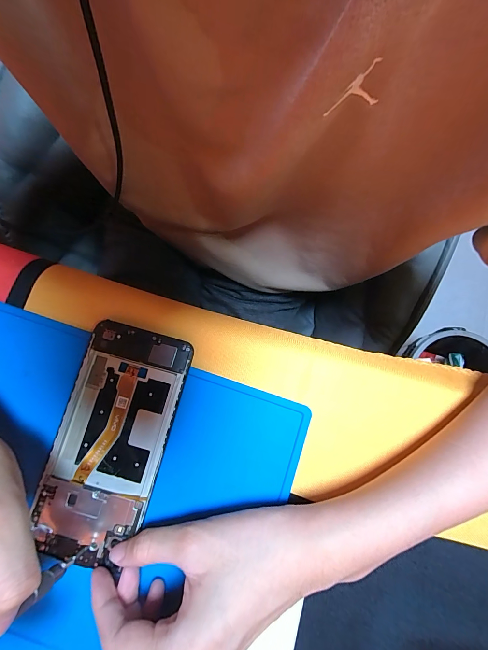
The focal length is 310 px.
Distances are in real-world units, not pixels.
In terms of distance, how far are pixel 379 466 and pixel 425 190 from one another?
0.627ft

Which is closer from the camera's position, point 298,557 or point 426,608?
point 298,557

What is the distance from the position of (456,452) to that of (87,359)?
0.782 ft

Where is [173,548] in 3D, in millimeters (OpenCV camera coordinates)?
(-39, 123, 168)

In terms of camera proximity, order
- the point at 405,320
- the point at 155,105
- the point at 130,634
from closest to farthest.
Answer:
the point at 130,634 → the point at 155,105 → the point at 405,320

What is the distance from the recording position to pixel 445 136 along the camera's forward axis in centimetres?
17.7

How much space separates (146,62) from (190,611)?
31.9 cm

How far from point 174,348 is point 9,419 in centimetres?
12.0

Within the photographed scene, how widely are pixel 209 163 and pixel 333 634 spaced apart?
14.25 inches

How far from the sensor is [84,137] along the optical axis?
0.262 metres

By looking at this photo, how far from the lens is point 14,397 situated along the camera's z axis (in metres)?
0.210

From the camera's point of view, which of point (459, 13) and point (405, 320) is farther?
point (405, 320)

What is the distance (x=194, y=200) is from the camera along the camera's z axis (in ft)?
1.081

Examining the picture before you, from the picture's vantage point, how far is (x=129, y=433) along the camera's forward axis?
0.674 ft

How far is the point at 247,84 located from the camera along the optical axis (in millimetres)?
202

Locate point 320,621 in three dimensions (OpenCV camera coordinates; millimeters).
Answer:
(49, 189, 195)

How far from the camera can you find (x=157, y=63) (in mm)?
199

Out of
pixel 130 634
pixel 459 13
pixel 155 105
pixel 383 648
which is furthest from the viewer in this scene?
pixel 155 105

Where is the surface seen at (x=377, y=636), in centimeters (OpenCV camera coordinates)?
(8.5, 19.7, 19.3)

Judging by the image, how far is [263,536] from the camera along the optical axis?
164 mm

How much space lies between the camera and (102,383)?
0.692ft

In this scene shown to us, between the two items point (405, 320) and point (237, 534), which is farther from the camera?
point (405, 320)

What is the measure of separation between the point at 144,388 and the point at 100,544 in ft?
0.322
